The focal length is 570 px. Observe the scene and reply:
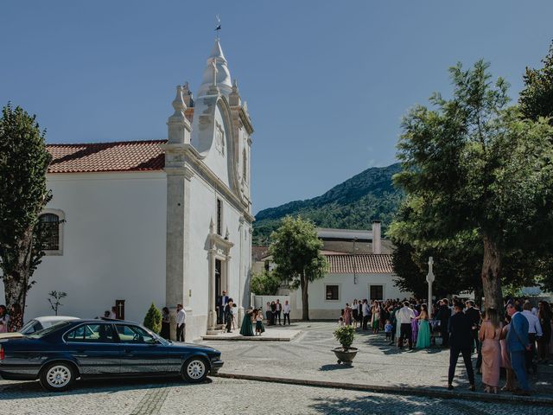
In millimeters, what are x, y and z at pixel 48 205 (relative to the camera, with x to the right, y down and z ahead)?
(-8297, -79, 20828)

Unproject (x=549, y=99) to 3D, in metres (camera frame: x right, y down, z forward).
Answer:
(8.68, -3.43, 18.20)

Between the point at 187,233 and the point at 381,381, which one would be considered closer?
the point at 381,381

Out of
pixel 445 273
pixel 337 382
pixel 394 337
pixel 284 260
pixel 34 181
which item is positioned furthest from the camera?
pixel 284 260

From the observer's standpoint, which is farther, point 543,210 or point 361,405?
point 543,210

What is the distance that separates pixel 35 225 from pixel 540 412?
52.4ft

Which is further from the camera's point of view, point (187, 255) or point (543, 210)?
point (187, 255)

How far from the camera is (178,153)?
2039 centimetres

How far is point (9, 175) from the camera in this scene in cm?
1756

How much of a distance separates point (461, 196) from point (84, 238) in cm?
1344

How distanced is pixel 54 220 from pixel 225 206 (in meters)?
9.46

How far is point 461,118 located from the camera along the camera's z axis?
14.0 m

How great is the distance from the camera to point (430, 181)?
1416 centimetres

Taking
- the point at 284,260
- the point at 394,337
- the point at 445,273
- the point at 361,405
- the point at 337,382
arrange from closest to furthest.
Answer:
the point at 361,405
the point at 337,382
the point at 394,337
the point at 445,273
the point at 284,260

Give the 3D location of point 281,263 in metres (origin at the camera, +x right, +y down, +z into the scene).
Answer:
(0.37, 4.32, 44.34)

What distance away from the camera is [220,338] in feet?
73.9

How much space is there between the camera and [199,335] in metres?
22.3

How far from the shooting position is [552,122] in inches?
711

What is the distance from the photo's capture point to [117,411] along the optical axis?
9148 mm

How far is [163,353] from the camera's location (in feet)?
38.8

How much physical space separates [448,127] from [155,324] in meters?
11.1

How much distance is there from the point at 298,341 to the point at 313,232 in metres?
22.4

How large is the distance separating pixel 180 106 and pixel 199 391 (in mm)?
12253
